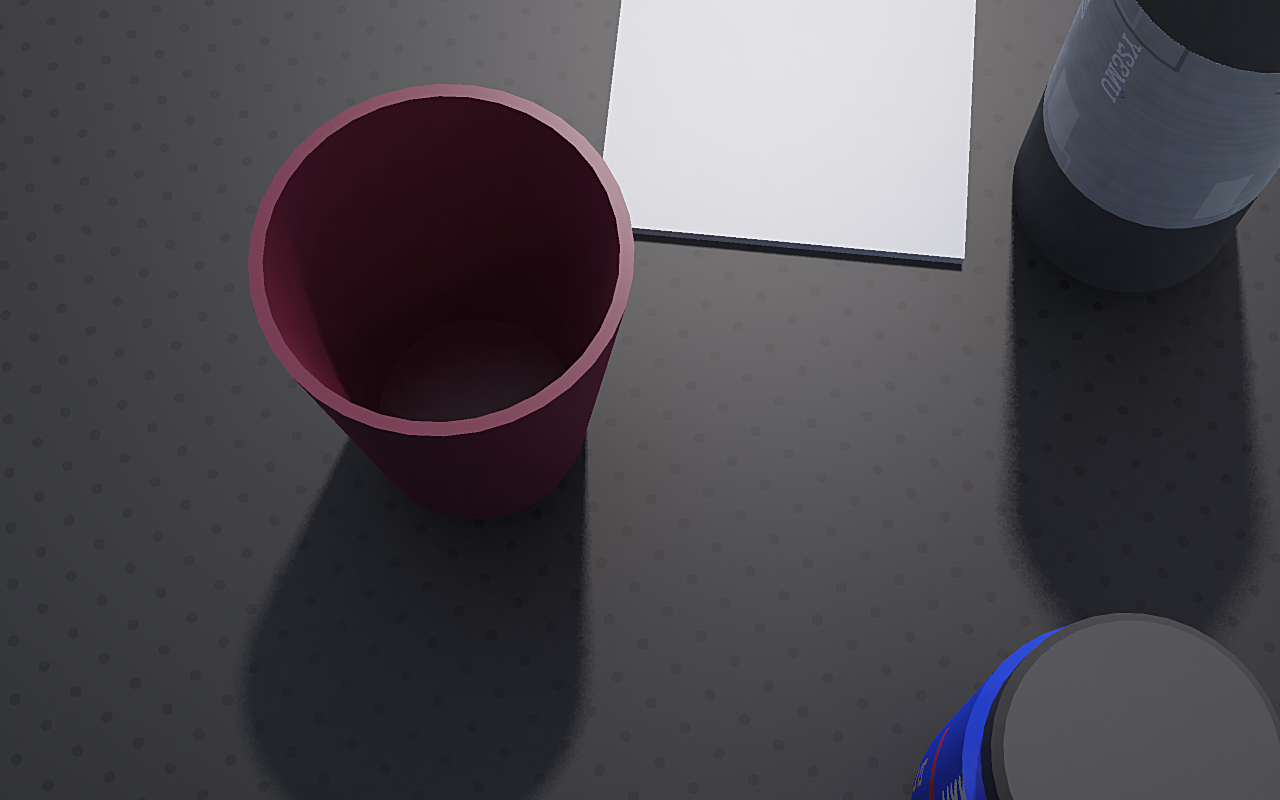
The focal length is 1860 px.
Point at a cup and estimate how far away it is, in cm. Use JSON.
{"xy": [447, 288], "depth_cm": 47.0}
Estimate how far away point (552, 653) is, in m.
0.460
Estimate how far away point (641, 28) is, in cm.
51.6
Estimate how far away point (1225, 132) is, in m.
0.410
